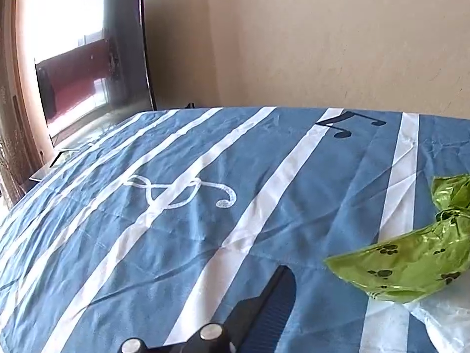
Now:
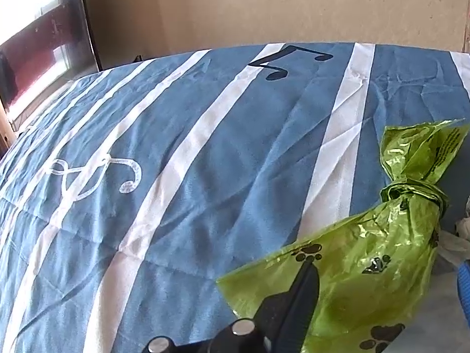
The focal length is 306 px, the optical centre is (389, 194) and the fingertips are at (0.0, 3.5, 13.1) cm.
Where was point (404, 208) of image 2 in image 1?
[453, 222]
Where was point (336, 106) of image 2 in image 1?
[395, 161]
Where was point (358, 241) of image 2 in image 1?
[422, 244]
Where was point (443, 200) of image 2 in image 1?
out of view
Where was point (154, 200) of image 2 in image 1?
[253, 214]
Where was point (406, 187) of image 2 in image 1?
[454, 211]
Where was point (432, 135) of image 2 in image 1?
[468, 182]
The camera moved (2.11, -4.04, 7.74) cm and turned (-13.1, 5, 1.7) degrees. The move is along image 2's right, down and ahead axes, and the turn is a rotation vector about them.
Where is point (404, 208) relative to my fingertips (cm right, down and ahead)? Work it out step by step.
Match in image 1: (453, 222)
Lens distortion: small
Corrected for the turn = (453, 222) rotated by (13.1, -5, -1.7) degrees = (426, 150)
Parallax in y = 150 - 208 = -58 px
Pixels from centre = 150 - 194 = -44 px
Depth = (focal length · move down - pixels from centre · move ahead) / parallax = (306 · (-4.04) - (-44) · 7.74) / (-58) = (-1236.24 - (-340.56)) / (-58) = -895.68 / (-58) = 15.4 cm
Right of the camera = (x - centre x) · depth / focal length = (404 - 389) · 15.4 / 306 = 0.8 cm
Down from the camera = (y - centre y) · depth / focal length = (208 - 194) · 15.4 / 306 = 0.7 cm
From the fingertips = (right, down, depth) - fingertips = (0.8, 0.7, 15.4) - (0.0, 3.5, 13.1) = (0.8, -2.8, 2.3) cm
If I closed now, would that point be between the fingertips? no
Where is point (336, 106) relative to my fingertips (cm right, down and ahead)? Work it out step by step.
Match in image 1: (395, 161)
Lens distortion: small
Corrected for the turn = (395, 161) rotated by (13.1, -5, -1.7) degrees = (366, 87)
Parallax in x = 366 - 336 = 30 px
Pixels from centre = 366 - 389 = -23 px
Depth = (focal length · move right - pixels from centre · move ahead) / parallax = (306 · 2.11 - (-23) · 7.74) / 30 = (645.66 - (-178.02)) / 30 = 823.68 / 30 = 27.5 cm
Right of the camera ≈ -5.0 cm
Down from the camera ≈ -8.2 cm
From the fingertips = (right, down, depth) - fingertips = (-5.0, -8.2, 27.5) - (0.0, 3.5, 13.1) = (-5.0, -11.7, 14.4) cm
If I closed now, would that point be between the fingertips? no
